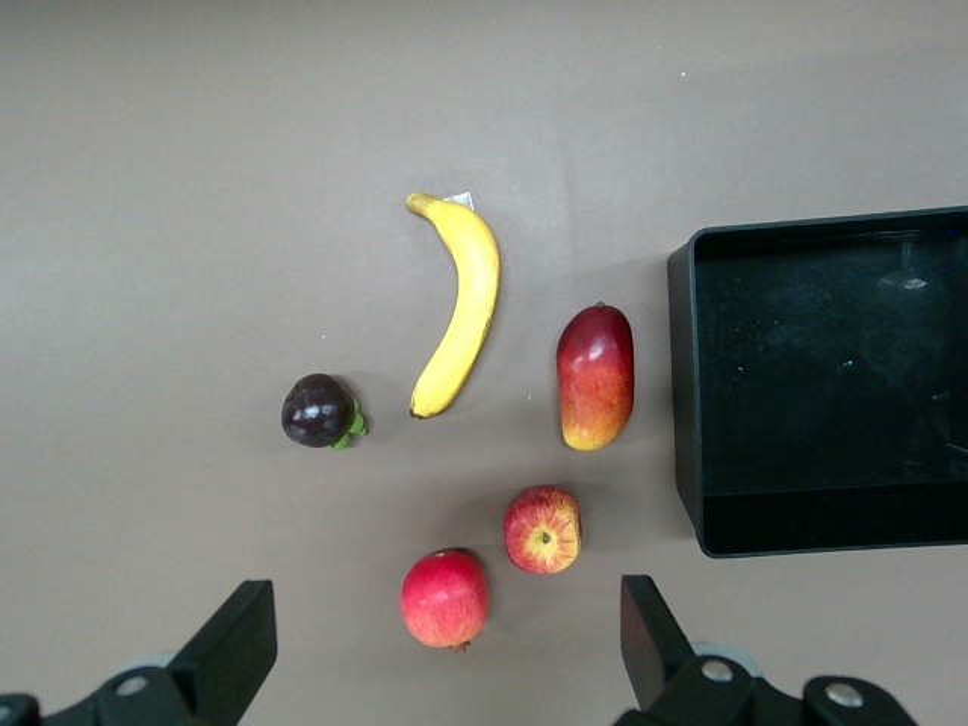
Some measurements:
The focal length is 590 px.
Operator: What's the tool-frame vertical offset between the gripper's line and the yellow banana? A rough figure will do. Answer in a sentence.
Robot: Viewed through the wrist-mounted camera, the yellow banana is displaced vertically from the gripper's boresight by 0.14 m up.
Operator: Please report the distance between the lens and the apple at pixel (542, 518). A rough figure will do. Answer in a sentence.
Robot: The apple at pixel (542, 518) is at a depth of 0.48 m.
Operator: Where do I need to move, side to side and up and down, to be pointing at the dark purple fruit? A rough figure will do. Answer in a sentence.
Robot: For a straight-on approach to the dark purple fruit, shift the end effector 0.13 m left and 0.00 m up.
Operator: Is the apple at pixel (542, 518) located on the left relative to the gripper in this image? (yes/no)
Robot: No.
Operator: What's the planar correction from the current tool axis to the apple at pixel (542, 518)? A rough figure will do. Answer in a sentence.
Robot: In the gripper's own frame, pointing the fingers straight at the apple at pixel (542, 518) calls for a shift of 0.05 m right and 0.09 m down.
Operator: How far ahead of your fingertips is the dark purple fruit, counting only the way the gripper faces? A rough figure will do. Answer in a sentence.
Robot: The approach depth from the fingertips to the dark purple fruit is about 0.31 m.
